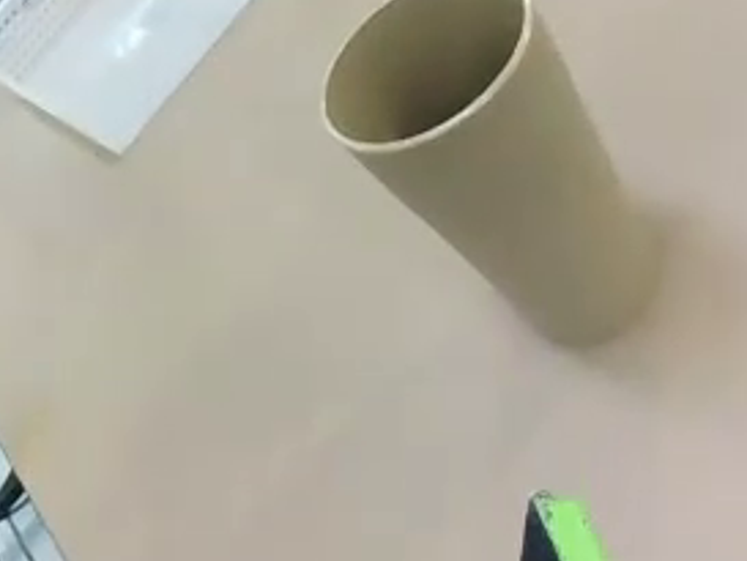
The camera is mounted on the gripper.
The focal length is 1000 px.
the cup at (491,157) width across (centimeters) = 7.3
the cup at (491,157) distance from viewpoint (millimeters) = 323
